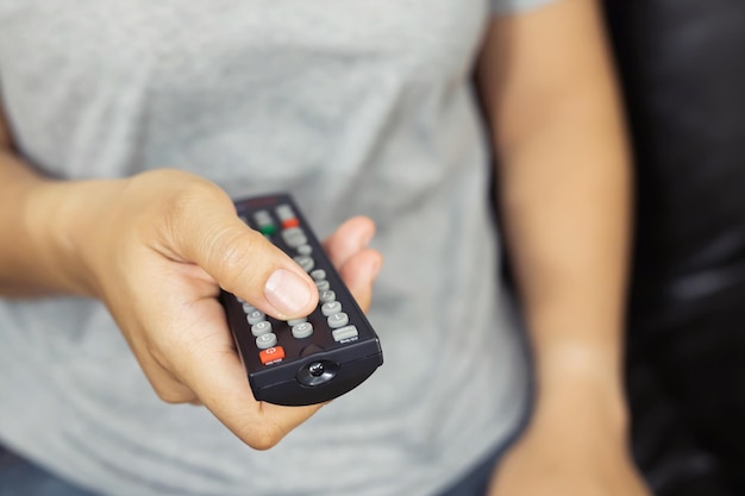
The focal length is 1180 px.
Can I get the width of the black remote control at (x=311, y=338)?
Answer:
approximately 5.4 centimetres
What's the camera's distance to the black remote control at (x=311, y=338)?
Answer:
approximately 50.0 centimetres
